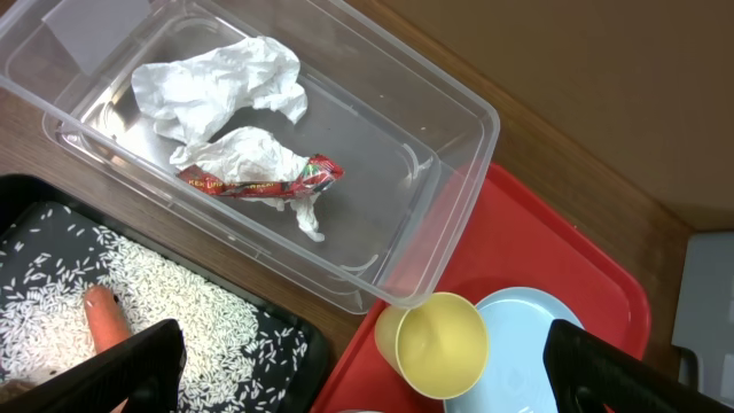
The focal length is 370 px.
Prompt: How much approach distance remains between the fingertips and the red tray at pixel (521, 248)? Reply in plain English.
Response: Looking down the gripper's axis, the fingertips are behind the red tray at pixel (521, 248) by 28.3 centimeters.

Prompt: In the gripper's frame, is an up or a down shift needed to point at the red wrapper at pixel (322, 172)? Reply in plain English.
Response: In the gripper frame, the vertical direction toward the red wrapper at pixel (322, 172) is down.

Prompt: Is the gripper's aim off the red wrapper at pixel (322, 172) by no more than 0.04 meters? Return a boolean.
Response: False

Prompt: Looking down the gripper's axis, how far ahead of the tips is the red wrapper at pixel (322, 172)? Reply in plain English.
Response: The fingertips would draw even with the red wrapper at pixel (322, 172) after a forward move of 21.3 centimeters.

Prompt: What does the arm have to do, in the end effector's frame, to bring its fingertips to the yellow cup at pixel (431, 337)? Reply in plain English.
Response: Measured from the fingertips in the end effector's frame, the yellow cup at pixel (431, 337) lies 5.7 centimeters right, 17.6 centimeters down and 17.4 centimeters forward.

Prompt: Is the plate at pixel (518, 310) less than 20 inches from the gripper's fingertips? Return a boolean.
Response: True

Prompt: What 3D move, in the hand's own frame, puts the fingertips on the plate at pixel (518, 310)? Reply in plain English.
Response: In the end effector's own frame, reaching the plate at pixel (518, 310) takes a move of 16.2 centimeters right, 20.0 centimeters down and 23.6 centimeters forward.

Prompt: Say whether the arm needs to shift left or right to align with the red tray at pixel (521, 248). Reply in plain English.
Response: To center on the red tray at pixel (521, 248), the arm must translate right.

